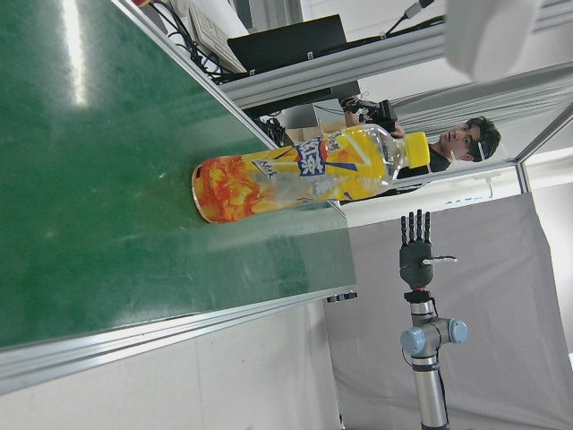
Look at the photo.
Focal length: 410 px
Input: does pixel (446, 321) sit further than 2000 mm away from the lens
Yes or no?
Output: no
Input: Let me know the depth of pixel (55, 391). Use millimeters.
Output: roughly 451 mm
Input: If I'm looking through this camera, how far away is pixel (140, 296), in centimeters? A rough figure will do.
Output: roughly 29 cm
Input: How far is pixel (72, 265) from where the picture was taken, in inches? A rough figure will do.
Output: roughly 9 in
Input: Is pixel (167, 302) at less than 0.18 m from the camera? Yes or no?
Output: no
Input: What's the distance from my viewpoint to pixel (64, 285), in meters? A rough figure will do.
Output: roughly 0.22 m
